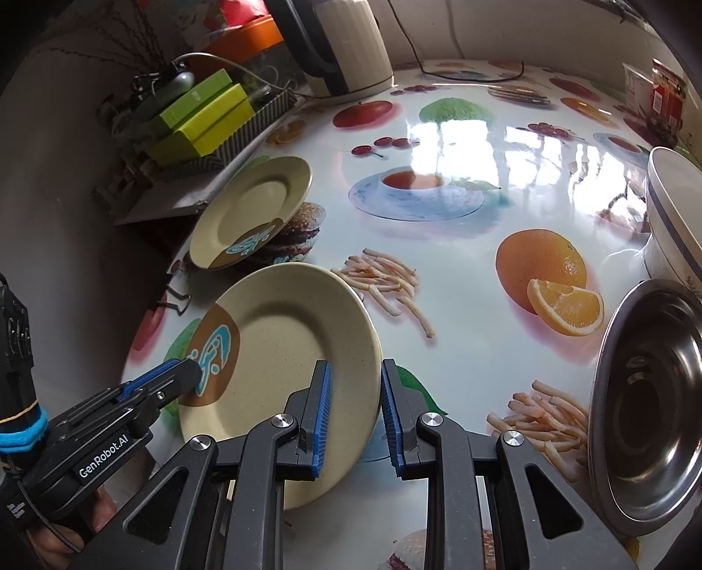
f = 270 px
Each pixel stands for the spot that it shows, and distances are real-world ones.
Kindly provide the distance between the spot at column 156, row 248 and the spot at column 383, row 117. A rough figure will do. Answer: Around 97 cm
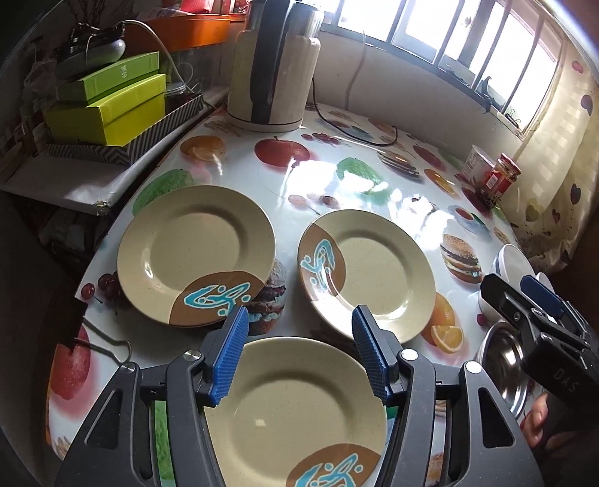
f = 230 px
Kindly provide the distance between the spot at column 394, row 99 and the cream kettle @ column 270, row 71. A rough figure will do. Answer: Around 44 cm
